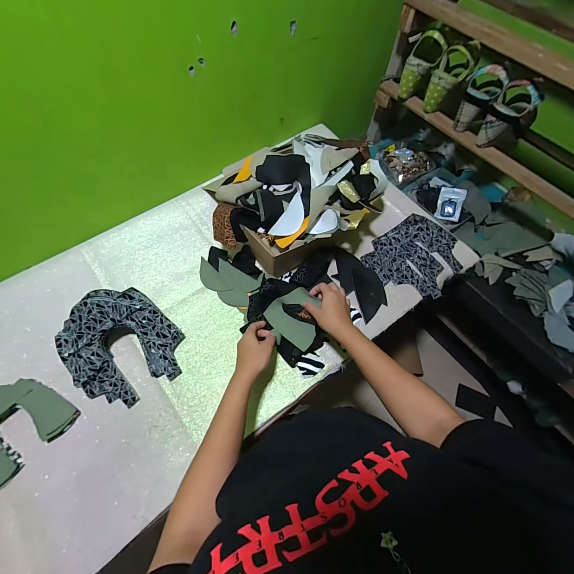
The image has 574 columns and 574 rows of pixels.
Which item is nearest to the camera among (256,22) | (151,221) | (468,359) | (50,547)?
(50,547)

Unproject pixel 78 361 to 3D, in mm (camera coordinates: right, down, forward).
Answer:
(-382, 137, 509)

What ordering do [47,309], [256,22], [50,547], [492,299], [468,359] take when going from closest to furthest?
[50,547] < [256,22] < [47,309] < [492,299] < [468,359]

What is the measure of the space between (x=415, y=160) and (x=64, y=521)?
3.952ft

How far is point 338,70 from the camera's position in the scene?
31.27 inches

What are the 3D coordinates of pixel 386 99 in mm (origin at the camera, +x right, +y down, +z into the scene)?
(290, -545, 809)

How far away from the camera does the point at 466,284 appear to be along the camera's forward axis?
0.816 m

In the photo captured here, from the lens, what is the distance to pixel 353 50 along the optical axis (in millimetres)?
767

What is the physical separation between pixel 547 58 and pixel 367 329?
606 millimetres

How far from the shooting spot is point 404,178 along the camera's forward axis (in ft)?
2.994

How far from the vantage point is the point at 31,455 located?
0.491 metres

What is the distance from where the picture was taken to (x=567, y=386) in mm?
718

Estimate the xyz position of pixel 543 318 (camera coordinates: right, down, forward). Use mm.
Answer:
(689, 84, 750)

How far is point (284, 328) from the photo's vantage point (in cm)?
57.5

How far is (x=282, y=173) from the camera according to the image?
611 mm

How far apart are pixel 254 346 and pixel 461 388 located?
122.4cm

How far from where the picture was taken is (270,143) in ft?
2.697

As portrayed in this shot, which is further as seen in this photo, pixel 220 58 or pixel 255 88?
pixel 255 88

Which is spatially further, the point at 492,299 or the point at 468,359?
the point at 468,359

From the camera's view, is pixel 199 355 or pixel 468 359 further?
pixel 468 359

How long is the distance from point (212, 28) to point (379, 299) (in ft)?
2.060

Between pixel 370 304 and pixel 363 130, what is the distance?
0.688 metres

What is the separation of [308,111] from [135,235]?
61.3 centimetres
